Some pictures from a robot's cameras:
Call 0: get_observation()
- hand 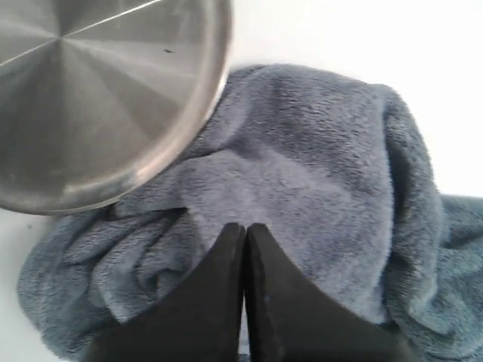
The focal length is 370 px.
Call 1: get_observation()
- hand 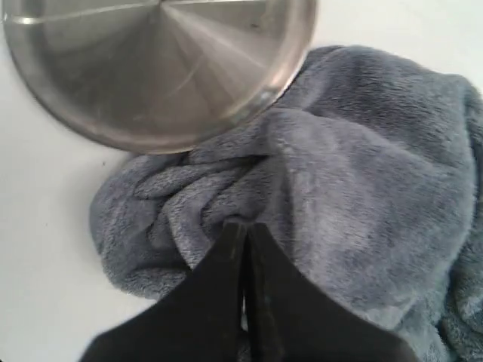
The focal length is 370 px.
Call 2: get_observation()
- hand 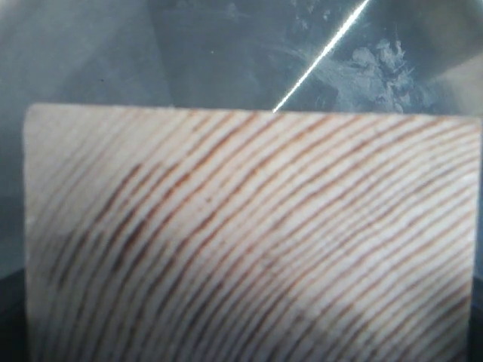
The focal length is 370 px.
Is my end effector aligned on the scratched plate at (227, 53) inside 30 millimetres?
no

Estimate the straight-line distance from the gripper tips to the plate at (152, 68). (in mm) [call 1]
232 millimetres

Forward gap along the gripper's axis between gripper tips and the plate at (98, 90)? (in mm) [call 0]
183 millimetres

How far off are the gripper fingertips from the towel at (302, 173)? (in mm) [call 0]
105 millimetres

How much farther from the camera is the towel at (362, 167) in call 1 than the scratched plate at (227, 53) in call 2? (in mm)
61 millimetres

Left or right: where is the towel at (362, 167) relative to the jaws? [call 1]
right

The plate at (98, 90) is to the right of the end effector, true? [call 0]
no

